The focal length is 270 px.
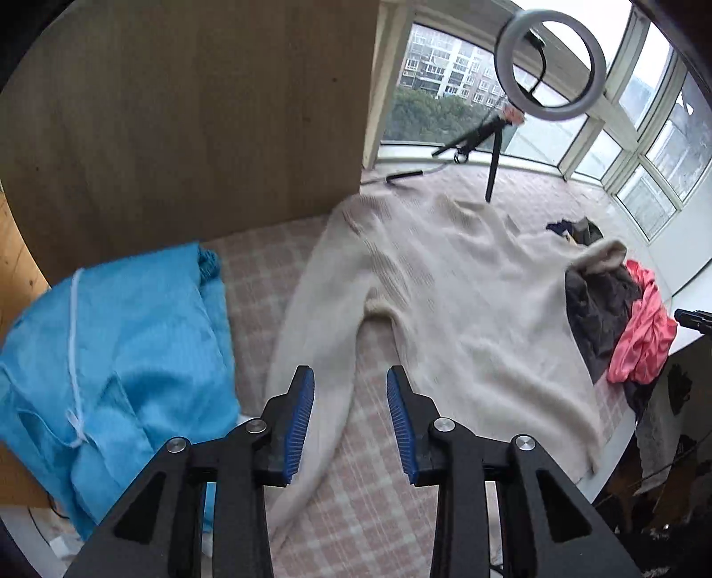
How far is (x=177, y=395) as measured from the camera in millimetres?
157

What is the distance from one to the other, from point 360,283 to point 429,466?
29.9 centimetres

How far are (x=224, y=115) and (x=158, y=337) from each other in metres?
0.248

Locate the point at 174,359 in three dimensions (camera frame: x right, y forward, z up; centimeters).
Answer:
(-13.1, 16.6, -4.3)

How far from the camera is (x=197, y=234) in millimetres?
332

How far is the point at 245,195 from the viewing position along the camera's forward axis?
0.324 meters

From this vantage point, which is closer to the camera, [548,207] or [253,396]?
[253,396]

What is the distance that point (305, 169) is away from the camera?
334 mm

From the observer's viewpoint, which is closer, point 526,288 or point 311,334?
point 311,334

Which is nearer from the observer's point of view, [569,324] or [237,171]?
[237,171]

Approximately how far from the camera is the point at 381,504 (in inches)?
8.88

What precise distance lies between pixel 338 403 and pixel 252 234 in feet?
0.857

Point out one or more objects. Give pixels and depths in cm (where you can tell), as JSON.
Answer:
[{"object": "blue garment", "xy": [116, 347]}, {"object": "ring light", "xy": [552, 62]}, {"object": "pink checked cloth", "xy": [263, 276], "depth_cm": 34.0}, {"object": "cream sweater", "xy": [467, 311], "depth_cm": 35.9}]

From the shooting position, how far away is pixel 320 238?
38.3cm

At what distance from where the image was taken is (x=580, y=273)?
400 mm

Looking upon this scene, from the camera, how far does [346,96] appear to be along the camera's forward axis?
27.6 cm

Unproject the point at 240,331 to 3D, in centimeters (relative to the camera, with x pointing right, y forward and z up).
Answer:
(-13.2, 29.8, -3.7)

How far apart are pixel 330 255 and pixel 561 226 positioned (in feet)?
1.823
